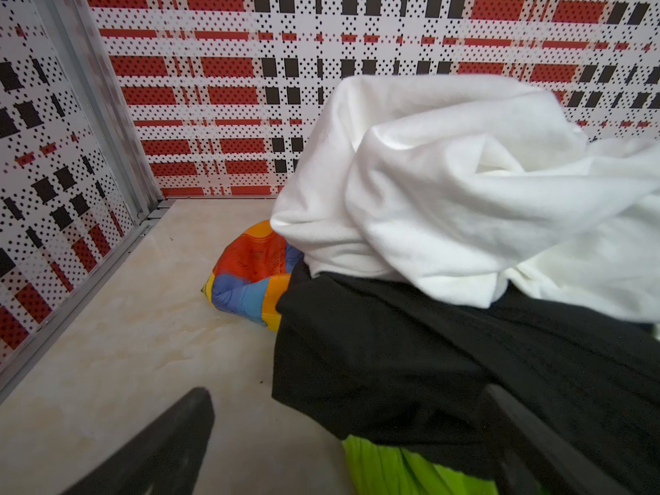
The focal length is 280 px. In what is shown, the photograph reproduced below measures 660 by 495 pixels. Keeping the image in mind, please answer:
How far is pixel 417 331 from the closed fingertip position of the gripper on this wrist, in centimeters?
5.5

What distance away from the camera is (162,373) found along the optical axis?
0.230 meters

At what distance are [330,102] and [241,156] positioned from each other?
0.325m

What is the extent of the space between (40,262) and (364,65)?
1.526 ft

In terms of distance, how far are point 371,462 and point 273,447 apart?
0.229ft

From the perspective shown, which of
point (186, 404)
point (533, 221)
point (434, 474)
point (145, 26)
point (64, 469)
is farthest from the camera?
point (145, 26)

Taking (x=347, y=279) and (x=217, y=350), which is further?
(x=217, y=350)

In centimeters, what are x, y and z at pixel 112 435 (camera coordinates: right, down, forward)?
(-14.8, 12.0, 19.8)

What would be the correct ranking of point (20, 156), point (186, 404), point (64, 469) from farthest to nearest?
point (20, 156) > point (64, 469) > point (186, 404)

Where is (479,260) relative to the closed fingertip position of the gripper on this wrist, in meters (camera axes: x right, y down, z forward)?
(0.067, -0.044, 0.034)

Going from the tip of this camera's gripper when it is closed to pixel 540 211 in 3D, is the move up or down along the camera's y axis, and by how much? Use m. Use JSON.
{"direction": "up", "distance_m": 0.064}

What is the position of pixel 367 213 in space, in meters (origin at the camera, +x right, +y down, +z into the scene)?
(0.020, -0.016, 0.141)

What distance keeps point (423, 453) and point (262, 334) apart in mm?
164

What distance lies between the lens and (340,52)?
38.3 cm

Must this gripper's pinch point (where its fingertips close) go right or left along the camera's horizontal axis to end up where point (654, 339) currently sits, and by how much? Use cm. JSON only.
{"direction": "right", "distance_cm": 14.6}

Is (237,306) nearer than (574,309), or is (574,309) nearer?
(574,309)

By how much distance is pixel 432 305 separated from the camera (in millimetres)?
136

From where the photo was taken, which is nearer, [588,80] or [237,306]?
[237,306]

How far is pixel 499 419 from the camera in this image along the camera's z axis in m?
0.080

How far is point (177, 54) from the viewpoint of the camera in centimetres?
38.0

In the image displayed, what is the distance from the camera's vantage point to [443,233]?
0.429 feet

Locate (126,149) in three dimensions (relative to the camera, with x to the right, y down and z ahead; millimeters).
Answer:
(-301, -137, 426)

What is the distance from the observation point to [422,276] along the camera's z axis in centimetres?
13.1

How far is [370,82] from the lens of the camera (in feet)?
0.568

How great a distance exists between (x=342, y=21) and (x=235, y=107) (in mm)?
188

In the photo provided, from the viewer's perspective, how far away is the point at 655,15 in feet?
1.161

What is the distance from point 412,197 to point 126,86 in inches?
18.14
